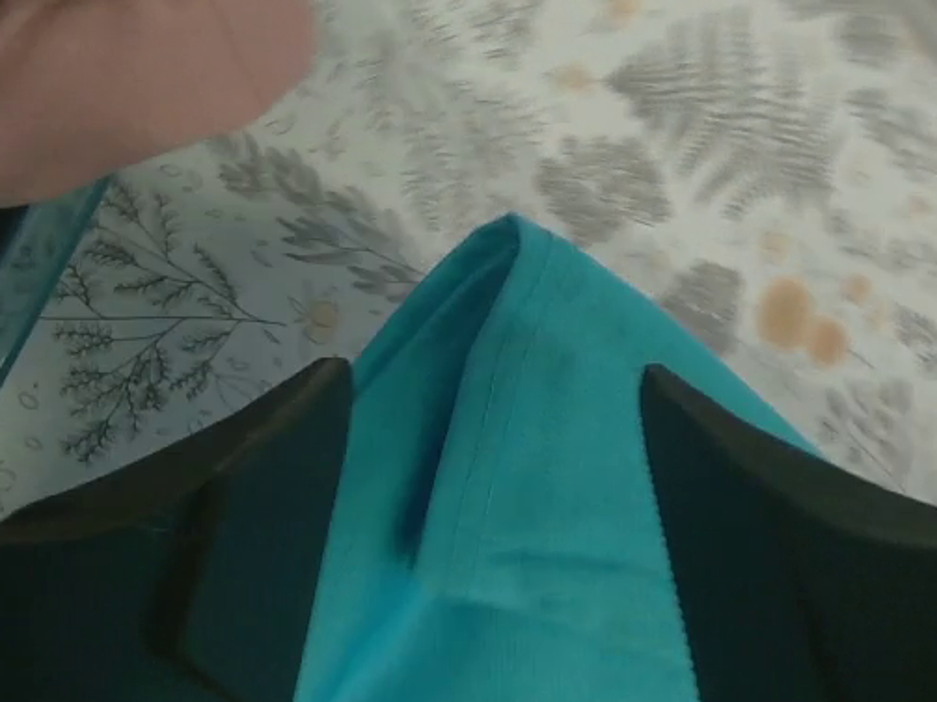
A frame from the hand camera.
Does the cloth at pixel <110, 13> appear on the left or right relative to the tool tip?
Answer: left
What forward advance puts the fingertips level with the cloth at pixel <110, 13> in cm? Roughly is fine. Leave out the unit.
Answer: 7
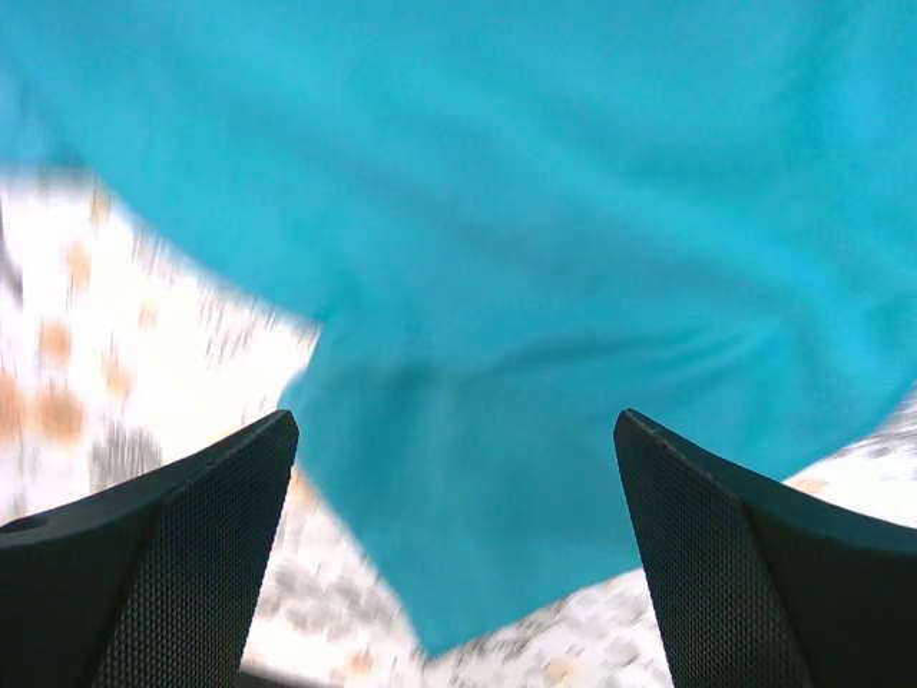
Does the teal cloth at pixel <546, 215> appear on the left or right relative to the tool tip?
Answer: right
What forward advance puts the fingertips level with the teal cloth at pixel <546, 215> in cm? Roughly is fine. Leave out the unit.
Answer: 10
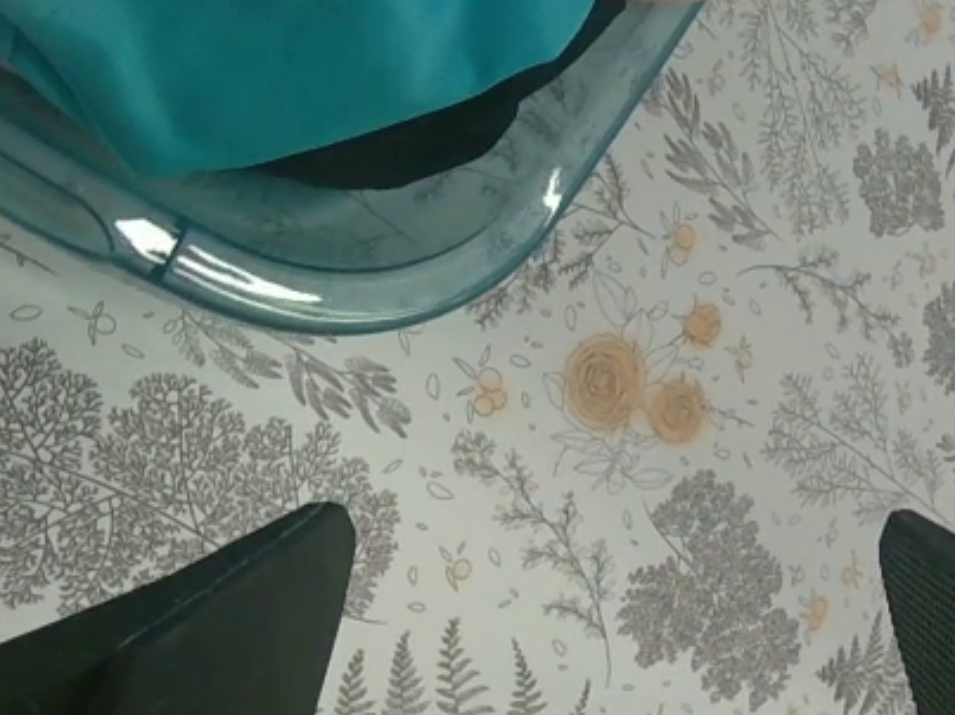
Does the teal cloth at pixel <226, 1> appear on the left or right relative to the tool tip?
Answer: left
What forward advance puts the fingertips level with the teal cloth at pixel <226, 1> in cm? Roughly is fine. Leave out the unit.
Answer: 10
